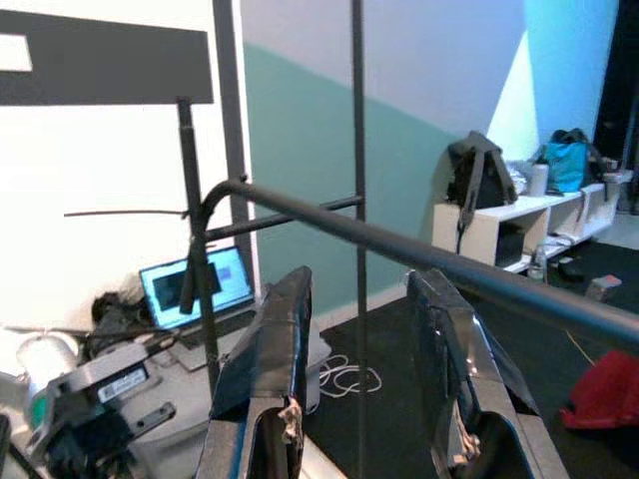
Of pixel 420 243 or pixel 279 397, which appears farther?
pixel 420 243

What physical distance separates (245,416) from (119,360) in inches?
12.25

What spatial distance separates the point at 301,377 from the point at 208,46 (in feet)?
3.76

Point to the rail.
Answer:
(399, 244)

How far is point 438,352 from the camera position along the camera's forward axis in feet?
0.25

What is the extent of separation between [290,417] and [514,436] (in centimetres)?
3.4

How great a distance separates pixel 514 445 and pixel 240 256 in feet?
3.81

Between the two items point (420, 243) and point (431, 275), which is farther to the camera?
point (420, 243)

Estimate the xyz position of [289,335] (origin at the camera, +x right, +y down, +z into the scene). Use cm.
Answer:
(-0.5, 1.9, 7.5)

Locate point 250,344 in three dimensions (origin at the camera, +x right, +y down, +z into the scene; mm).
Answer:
(-12, 20, 74)

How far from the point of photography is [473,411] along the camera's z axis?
6.4cm

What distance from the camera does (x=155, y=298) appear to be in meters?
1.07

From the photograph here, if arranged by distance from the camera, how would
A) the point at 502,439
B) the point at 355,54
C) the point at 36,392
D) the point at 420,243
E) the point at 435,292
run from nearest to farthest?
the point at 502,439 < the point at 435,292 < the point at 420,243 < the point at 36,392 < the point at 355,54

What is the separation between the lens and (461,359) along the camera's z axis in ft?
0.23

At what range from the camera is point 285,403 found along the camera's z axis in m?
0.06

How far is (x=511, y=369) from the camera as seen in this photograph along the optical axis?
0.07 meters

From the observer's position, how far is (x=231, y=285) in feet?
3.90

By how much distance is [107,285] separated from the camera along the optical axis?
1057 millimetres
